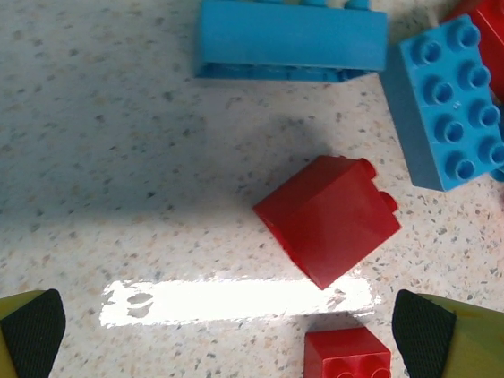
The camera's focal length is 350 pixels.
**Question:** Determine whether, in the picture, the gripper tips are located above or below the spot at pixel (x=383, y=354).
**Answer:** above

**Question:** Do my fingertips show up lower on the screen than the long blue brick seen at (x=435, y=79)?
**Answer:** yes

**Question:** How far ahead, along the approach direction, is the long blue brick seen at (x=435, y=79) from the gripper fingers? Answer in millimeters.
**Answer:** 72 mm

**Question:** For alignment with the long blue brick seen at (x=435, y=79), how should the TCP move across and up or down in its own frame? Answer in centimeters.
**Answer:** right by 8.0 cm / up by 4.7 cm

